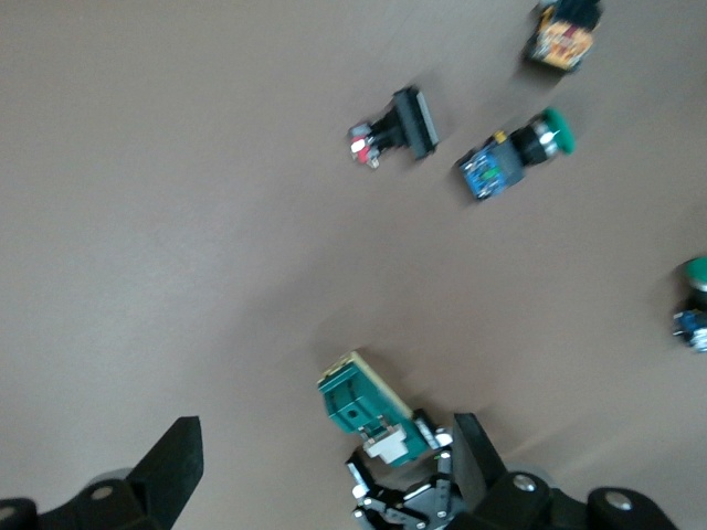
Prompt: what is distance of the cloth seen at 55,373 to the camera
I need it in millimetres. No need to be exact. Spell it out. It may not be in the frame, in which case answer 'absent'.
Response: absent

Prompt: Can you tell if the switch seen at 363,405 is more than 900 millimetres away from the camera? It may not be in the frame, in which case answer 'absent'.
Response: no

